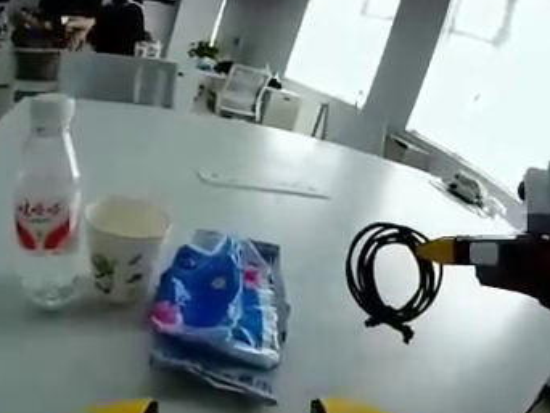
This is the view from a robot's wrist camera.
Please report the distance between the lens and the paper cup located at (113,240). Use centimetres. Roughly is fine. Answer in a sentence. The paper cup located at (113,240) appears at a camera distance of 25 centimetres.
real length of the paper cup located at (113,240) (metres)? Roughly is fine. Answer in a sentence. Tip to tip, the paper cup located at (113,240) measures about 0.09 metres.
